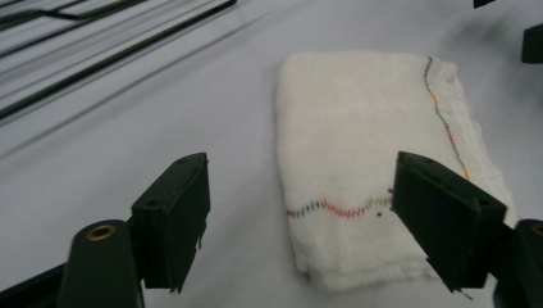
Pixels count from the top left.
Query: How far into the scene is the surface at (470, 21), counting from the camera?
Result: 26.6 cm
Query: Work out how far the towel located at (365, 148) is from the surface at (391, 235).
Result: 5.0 cm
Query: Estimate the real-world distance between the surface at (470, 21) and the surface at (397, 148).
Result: 19.9 cm
